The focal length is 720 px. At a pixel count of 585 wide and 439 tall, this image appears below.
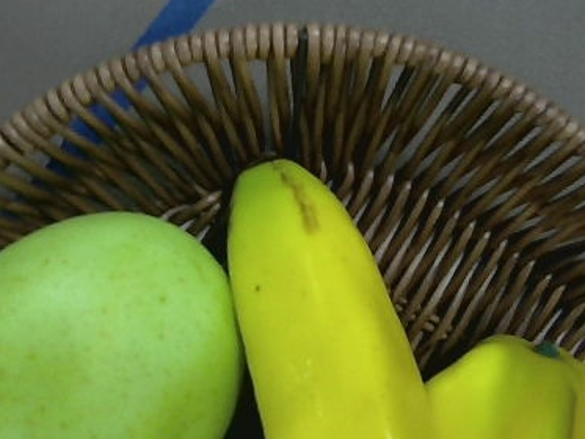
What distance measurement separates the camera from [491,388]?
18.0 centimetres

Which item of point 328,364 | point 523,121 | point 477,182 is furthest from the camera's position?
point 477,182

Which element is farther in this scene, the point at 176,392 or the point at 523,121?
the point at 523,121

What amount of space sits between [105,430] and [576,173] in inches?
5.12

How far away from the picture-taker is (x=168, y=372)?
0.516 feet

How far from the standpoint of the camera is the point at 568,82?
0.713ft

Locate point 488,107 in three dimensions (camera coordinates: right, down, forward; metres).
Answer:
(0.051, -0.029, 0.185)

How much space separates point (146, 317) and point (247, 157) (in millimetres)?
64

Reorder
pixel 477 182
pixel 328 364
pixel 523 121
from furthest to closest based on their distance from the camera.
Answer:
pixel 477 182 → pixel 523 121 → pixel 328 364

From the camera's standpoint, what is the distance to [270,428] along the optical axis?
162 millimetres

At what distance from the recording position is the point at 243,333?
0.168 m

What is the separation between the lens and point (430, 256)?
0.722 ft

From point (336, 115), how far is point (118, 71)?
0.058m

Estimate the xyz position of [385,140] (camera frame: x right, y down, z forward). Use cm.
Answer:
(2.6, -2.2, 20.1)

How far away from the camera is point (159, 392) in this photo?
156 mm

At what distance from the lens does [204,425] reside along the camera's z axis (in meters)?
0.165

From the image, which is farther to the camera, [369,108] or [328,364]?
[369,108]

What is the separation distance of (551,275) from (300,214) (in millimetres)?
91

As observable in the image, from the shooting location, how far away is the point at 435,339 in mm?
224

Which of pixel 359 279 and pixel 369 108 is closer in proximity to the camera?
pixel 359 279

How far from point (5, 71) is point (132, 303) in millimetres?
97

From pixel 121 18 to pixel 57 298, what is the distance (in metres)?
0.093

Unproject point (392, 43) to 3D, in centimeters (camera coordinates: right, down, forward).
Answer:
(2.4, -4.3, 17.2)
